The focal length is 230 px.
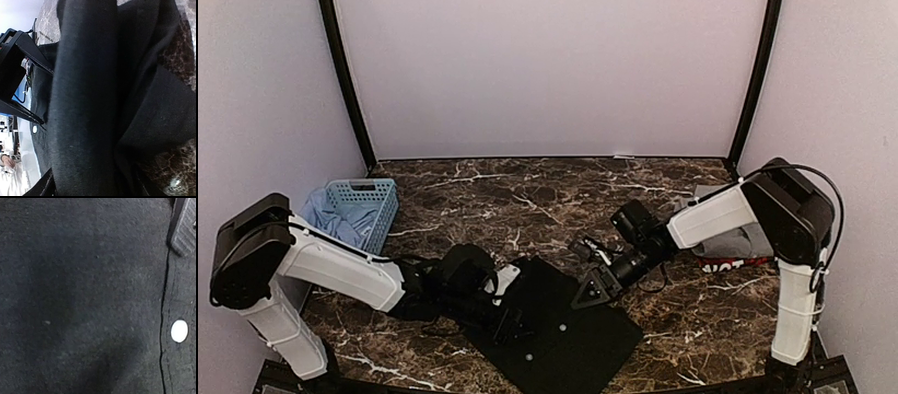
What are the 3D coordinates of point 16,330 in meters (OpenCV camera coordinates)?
(-0.034, 0.014, 0.090)

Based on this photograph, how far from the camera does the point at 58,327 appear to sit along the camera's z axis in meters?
0.098

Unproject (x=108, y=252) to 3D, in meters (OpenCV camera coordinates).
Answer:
(0.005, -0.022, 0.113)

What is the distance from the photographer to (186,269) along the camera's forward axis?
0.139 m

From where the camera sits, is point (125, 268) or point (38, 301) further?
point (125, 268)

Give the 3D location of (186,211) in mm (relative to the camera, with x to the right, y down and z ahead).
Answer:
(41, -39, 95)

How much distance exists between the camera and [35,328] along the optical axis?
0.309 ft

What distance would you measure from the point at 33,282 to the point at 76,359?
3.9 centimetres

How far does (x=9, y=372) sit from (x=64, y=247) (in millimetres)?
61

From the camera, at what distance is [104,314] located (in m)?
0.108

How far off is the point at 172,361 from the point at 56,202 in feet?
0.347

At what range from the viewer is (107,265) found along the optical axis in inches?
4.43

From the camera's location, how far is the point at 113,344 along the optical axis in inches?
4.20

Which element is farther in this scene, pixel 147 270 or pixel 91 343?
pixel 147 270

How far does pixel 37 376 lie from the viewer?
0.090m

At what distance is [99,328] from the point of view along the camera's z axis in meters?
0.106

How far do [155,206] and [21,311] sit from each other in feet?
0.317

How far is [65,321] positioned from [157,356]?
2.15 inches

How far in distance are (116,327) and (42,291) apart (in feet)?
0.127

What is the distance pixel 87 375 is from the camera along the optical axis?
100 mm

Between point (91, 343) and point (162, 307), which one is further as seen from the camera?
point (162, 307)
